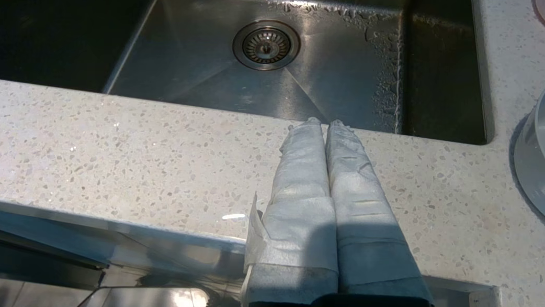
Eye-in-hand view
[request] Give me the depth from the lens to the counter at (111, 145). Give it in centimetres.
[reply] 25.1 centimetres
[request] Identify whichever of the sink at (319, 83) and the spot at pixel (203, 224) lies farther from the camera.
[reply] the sink at (319, 83)
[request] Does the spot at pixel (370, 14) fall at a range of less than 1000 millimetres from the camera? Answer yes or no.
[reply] yes
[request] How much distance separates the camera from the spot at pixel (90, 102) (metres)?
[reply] 0.271 metres
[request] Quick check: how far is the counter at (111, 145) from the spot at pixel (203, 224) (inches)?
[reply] 3.7 inches
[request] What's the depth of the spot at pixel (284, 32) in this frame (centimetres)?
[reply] 59.4 centimetres
